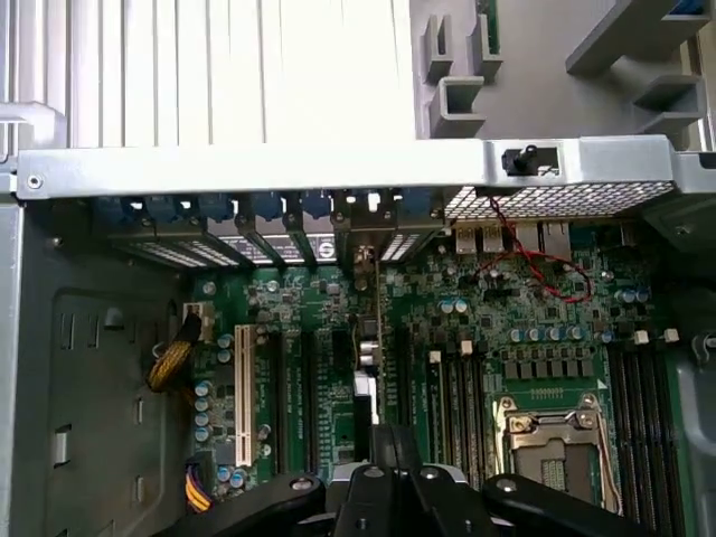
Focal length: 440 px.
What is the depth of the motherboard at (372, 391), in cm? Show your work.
True size ≈ 31.9 cm
Edge pixels: (192, 400), (674, 377)
Size in pixels = sqrt((674 - 192)^2 + (400 - 377)^2) = 483 px
Depth = focal length * true size / size in pixels = 440 * 31.9 / 483 = 29.1 cm
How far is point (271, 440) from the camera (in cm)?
28.2
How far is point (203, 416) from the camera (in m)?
0.28
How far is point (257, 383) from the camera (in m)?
0.29
